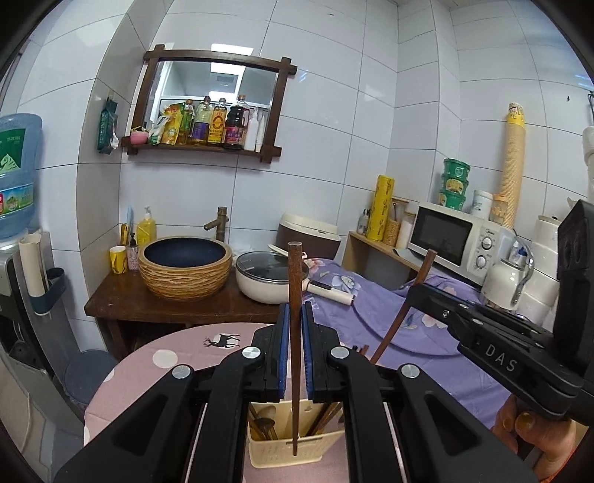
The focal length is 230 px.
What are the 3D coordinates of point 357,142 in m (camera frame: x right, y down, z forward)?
(0.348, -0.617, 1.174)

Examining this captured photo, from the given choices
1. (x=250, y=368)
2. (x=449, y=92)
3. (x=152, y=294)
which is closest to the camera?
(x=250, y=368)

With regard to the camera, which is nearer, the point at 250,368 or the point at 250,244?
the point at 250,368

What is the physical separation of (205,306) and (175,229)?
48.3 cm

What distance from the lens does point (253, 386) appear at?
0.222ft

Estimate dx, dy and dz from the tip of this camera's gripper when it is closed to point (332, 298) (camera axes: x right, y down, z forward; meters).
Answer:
(0.130, 0.142, 0.676)

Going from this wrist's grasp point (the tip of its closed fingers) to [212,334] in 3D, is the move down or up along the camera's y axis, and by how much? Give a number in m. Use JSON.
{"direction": "down", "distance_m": 0.215}

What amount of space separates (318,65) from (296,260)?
4.295ft

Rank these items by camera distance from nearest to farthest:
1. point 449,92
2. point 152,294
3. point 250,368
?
point 250,368 < point 152,294 < point 449,92

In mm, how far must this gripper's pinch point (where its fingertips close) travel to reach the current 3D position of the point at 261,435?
273

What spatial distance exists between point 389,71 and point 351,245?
1.216 m

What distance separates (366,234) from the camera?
4.104ft

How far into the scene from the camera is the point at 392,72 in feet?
3.521

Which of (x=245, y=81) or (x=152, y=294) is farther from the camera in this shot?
(x=245, y=81)

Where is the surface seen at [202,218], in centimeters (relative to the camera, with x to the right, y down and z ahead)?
(-45.5, -15.2, 103.1)

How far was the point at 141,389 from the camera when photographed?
352 millimetres

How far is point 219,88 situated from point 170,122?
305mm

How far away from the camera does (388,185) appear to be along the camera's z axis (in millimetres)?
1114

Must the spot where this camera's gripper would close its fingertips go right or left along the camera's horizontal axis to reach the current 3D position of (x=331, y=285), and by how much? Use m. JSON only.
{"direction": "right", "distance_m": 0.131}

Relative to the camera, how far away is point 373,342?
0.759m

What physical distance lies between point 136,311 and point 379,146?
4.858 feet

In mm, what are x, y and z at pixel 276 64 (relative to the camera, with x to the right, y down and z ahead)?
(-101, -903, 839)

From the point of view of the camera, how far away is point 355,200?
129.6cm

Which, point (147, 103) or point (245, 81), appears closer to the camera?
point (147, 103)

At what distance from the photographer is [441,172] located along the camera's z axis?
983mm

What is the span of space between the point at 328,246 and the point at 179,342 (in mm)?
749

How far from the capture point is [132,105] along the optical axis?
0.700 m
